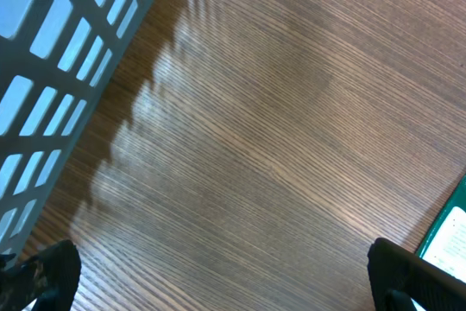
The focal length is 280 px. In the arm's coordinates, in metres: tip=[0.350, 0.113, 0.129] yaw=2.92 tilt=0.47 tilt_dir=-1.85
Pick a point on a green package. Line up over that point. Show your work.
Green package: at (460, 246)
Spot straight below the gripper: (219, 198)
Offset right in the image ~ 0.205 m
Offset up in the image ~ -0.038 m
Image right, in the arm's axes = (cos(yaw), sin(yaw)) = (cos(2.92), sin(2.92)) = (-0.976, 0.220)
Image up, in the arm's axes = (-sin(yaw), cos(yaw)) = (-0.220, -0.976)
Move = offset right * image right + offset up * image up = 0.205 * (-0.976, 0.220) + (-0.038) * (-0.220, -0.976) = (-0.192, 0.082) m
Target = tip + move = (0.350, 0.113) + (-0.192, 0.082) = (0.158, 0.195) m
Distance to move = sqrt((-0.192)**2 + 0.082**2) = 0.209 m
Already lined up (within 0.02 m)? 0.209 >= 0.02, so no
